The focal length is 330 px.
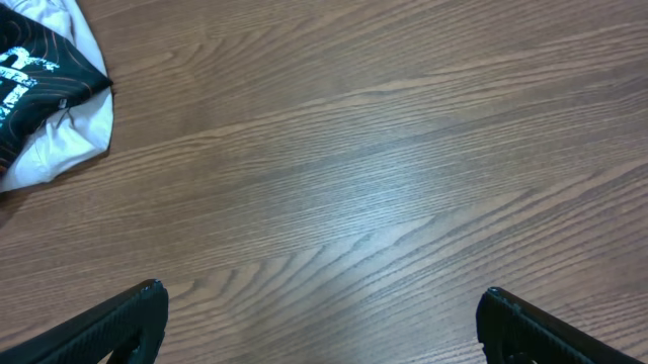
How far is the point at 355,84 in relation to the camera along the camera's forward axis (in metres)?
0.386

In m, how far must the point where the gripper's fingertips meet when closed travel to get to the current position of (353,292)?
0.239

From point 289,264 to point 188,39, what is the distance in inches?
12.17

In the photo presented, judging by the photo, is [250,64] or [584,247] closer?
[584,247]

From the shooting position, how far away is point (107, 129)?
0.380 meters

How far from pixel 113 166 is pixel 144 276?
0.132m

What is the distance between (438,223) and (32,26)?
1.573ft

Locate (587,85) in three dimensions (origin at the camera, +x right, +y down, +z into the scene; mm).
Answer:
(302, -112, 374)

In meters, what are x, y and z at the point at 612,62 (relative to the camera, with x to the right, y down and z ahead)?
(0.336, -0.141, 0.381)

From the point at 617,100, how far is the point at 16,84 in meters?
0.628

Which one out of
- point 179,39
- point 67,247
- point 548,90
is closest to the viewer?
point 67,247

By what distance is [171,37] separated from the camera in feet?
1.370

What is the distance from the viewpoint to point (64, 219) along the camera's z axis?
354 millimetres

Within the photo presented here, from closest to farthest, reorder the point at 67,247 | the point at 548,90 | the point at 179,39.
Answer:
1. the point at 67,247
2. the point at 548,90
3. the point at 179,39

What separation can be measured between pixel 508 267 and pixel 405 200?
0.388ft

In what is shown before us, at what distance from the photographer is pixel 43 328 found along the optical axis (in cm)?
32.3

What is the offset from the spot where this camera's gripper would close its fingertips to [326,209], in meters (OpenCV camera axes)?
(0.003, -0.006, 0.250)

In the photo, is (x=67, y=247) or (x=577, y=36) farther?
(x=577, y=36)

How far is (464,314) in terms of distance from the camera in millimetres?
310

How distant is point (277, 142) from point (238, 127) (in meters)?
0.050

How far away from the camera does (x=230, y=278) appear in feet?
1.081

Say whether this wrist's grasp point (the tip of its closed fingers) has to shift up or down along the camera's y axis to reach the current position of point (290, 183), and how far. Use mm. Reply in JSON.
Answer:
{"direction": "up", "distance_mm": 33}

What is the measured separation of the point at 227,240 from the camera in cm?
34.1

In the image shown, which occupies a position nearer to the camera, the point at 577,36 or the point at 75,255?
the point at 75,255

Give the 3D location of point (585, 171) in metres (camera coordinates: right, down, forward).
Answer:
(0.276, -0.012, 0.345)

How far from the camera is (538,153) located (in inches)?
13.90

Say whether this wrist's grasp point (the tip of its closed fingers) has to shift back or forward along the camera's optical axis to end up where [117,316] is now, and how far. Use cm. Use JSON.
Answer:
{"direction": "back", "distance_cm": 2.2}
